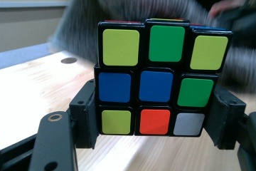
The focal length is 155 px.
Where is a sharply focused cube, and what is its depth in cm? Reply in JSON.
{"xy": [156, 82], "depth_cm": 7.8}
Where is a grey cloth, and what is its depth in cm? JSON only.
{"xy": [245, 67], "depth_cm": 14.3}
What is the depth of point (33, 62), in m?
0.460
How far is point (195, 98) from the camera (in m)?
0.080
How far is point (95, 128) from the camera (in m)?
0.084
